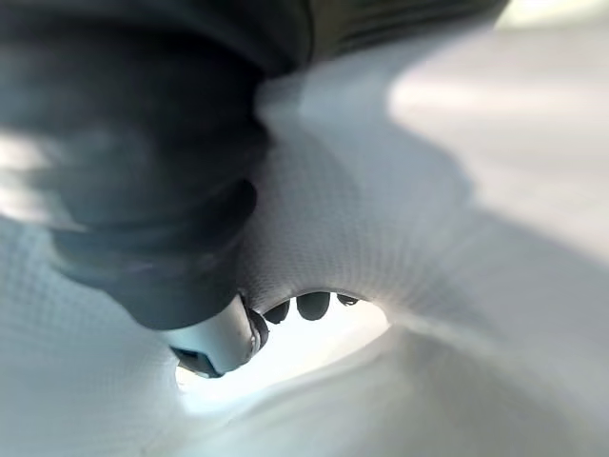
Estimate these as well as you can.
Need the farther of the point at [398, 296] and the point at [565, 351] from the camera.
The point at [398, 296]
depth of the point at [533, 160]
(Unit: centimetres) A rough figure will do.
6 cm
How far do you reckon the point at [482, 205] is from the point at [565, 351] (centimetres)? A rough figure will do.
5 cm
How far off is the point at [260, 177] from whoever took this picture (centimetres)? A rough figure will do.
7 cm
Tell me how far into the scene the point at [506, 351] sits, measured from the camera. (Unit: centimetres) A rough figure will do.
9 cm
What's the camera's distance to the point at [482, 205] (centimetres)? A rough figure will do.
7 cm
